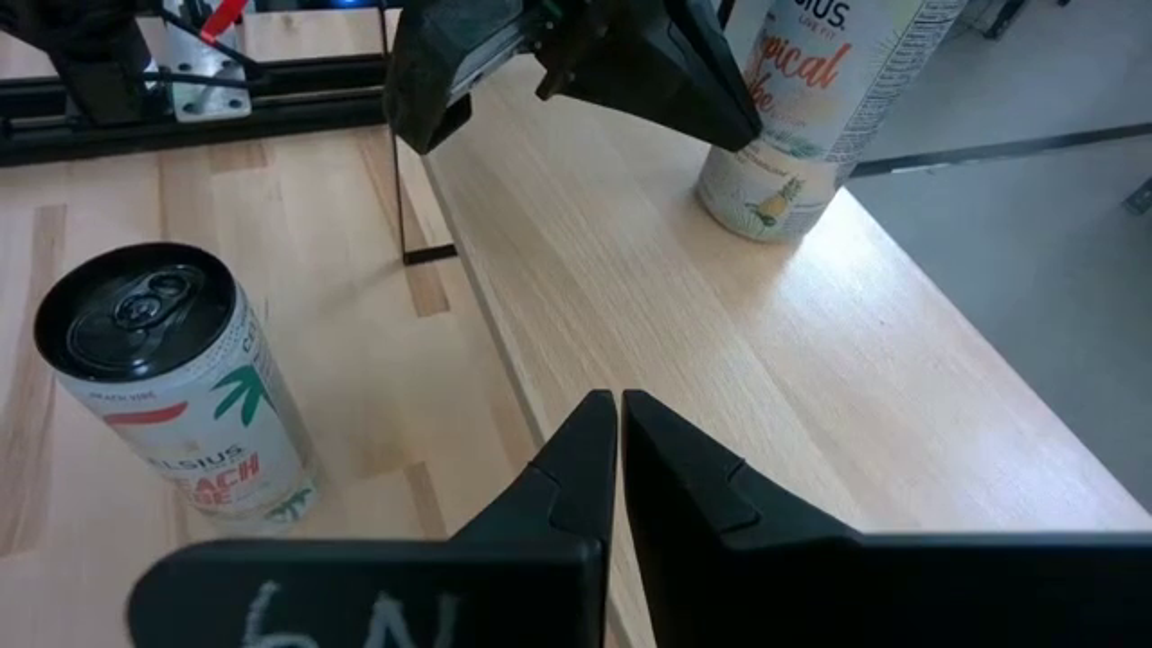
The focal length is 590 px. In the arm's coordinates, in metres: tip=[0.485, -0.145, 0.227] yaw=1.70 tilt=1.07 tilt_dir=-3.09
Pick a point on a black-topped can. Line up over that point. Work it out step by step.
Black-topped can: pixel (150, 339)
Spot straight below the gripper: (572, 559)
Offset right in the image ≈ -0.133 m
Offset up in the image ≈ 0.055 m
Image right, in the arm's axes = (cos(yaw), sin(yaw)) = (cos(1.70), sin(1.70)) = (-0.129, 0.992)
Image up, in the arm's axes = (-sin(yaw), cos(yaw)) = (-0.992, -0.129)
Move = offset right * image right + offset up * image up = -0.133 * (-0.129, 0.992) + 0.055 * (-0.992, -0.129) = (-0.037, -0.139) m
New position = tip + move = (0.485, -0.145) + (-0.037, -0.139) = (0.448, -0.284) m
Length of the move = sqrt((-0.037)^2 + (-0.139)^2) = 0.144 m
Already lined up (within 0.02 m)? 0.144 >= 0.02, so no
